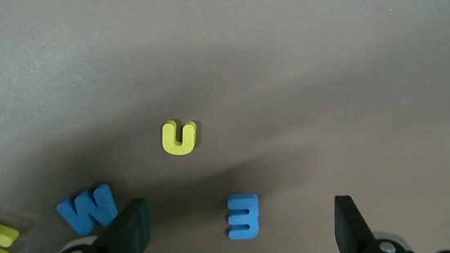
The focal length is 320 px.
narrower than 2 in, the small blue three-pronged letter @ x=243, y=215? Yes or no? Yes
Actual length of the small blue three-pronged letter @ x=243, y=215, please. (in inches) About 1.5 in
